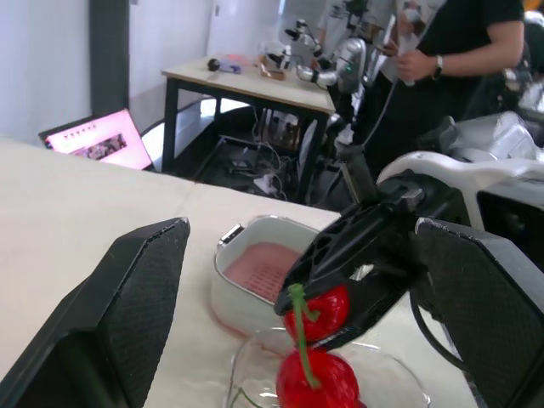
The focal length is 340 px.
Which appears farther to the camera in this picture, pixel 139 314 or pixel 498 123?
pixel 498 123

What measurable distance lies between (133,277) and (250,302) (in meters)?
0.266

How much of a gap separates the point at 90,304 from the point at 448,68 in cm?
110.7

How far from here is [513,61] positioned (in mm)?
922

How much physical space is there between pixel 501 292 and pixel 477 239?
0.014 m

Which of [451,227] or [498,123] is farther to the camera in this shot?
[498,123]

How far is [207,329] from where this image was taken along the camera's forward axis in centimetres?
35.2

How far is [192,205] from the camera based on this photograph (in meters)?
0.574

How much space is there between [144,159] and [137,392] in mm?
1066

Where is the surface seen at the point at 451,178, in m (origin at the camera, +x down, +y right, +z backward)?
(-0.011, 0.079, -0.150)

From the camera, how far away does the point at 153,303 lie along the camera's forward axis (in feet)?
0.244

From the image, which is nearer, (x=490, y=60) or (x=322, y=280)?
(x=322, y=280)

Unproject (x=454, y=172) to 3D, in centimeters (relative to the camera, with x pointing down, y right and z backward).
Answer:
(-1.4, 8.0, -14.9)

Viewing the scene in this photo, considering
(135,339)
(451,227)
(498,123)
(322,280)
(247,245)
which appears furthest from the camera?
(247,245)

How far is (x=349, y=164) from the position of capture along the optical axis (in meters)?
0.155

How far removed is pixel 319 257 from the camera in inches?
5.36

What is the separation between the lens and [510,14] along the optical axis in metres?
0.909

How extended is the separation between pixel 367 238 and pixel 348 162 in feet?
0.122

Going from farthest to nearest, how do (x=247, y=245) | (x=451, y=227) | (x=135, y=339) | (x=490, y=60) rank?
(x=490, y=60) > (x=247, y=245) > (x=451, y=227) > (x=135, y=339)

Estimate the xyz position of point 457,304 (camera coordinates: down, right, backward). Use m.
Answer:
(0.025, 0.044, -0.081)

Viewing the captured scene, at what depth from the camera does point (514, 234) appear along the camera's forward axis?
134mm

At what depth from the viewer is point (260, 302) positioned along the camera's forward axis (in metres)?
0.313
